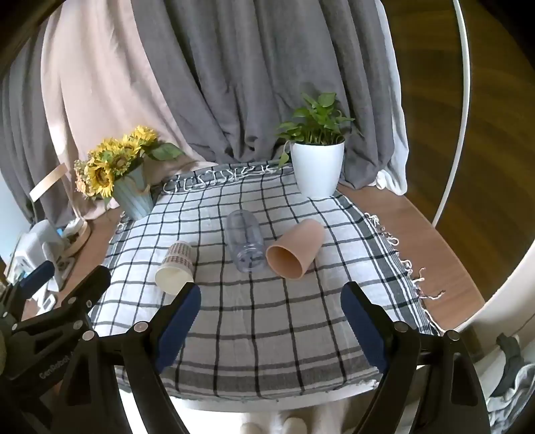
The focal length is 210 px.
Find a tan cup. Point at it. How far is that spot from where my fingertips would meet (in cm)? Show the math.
Where the fingertips would meet: pixel (271, 286), depth ≈ 12.9 cm
Tan cup: pixel (301, 243), depth ≈ 33.3 cm
Forward = object depth - fingertip depth = 33.3 - 12.9 = 20.4 cm
Right of the fingertips ≈ 5.1 cm
Down from the fingertips ≈ -1.4 cm
Distance = √(forward² + right² + down²) = √(20.4² + 5.1² + (-1.4)²) = 21.1 cm
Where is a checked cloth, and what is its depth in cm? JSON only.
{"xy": [266, 335], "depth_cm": 28.1}
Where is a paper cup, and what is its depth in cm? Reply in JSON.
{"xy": [175, 271], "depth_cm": 32.0}
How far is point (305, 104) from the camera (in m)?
0.511
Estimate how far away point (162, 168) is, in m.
0.613
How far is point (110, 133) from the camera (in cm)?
47.6
